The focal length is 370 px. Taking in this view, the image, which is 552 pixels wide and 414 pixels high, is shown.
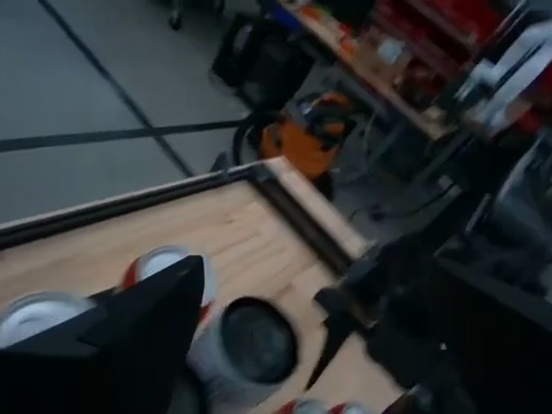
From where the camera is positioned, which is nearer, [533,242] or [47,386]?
[47,386]

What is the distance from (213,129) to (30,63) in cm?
107.1

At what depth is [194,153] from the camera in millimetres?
2258

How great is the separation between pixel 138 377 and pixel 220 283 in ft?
1.828

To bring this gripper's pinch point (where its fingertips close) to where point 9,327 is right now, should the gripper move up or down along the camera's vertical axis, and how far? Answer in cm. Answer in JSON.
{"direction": "down", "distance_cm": 3.9}

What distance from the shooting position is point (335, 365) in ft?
2.022

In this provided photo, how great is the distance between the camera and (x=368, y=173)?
3.334m

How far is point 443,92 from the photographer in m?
2.697

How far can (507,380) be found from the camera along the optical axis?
72 millimetres

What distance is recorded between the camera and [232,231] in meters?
0.713

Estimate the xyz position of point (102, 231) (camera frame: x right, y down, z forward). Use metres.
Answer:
(-0.260, 0.037, 0.564)

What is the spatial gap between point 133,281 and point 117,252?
0.348 meters

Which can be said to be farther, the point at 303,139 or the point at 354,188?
the point at 354,188

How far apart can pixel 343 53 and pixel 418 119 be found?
0.737 metres

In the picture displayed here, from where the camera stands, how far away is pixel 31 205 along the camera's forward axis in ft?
4.796

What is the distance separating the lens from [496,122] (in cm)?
239.3

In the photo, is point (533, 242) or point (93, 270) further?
point (93, 270)

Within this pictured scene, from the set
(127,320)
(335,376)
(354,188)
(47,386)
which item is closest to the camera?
(47,386)

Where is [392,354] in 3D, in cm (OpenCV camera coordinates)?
(10.1, 12.7, 31.6)

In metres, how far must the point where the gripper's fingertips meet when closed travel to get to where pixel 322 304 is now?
0.276

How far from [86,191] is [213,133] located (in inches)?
41.33

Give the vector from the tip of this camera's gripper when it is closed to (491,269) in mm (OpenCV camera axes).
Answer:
(148, 26, 162)

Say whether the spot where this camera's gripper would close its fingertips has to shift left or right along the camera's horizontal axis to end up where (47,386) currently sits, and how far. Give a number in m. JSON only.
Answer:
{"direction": "left", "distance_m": 0.041}

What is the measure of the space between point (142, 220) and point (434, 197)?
3.159m

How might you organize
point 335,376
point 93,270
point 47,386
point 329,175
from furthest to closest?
point 329,175 → point 335,376 → point 93,270 → point 47,386

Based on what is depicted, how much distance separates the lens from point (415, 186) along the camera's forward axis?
3.308m

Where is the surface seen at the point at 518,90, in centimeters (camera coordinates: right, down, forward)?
(150.5, -72.6, 226.5)
